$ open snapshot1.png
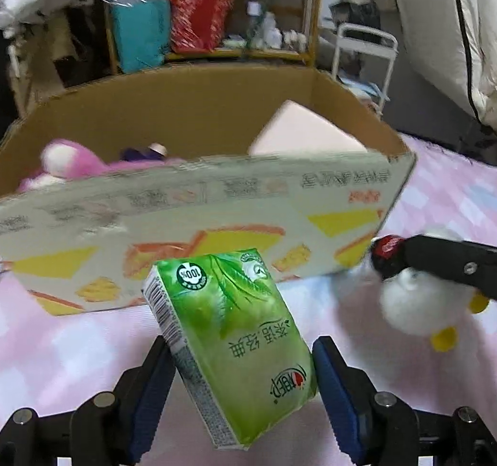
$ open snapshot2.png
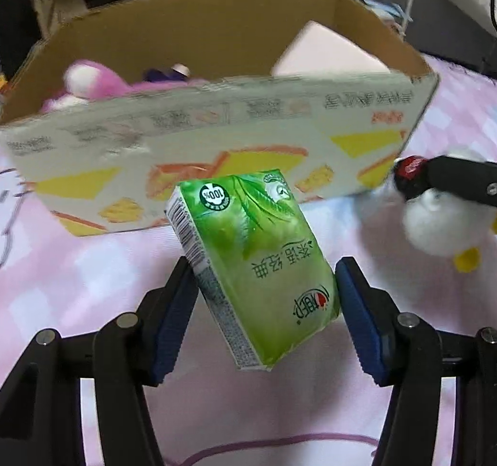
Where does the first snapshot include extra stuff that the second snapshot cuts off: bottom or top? Top
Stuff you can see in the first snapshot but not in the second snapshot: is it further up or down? Up
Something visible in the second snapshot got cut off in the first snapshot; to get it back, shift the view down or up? Down
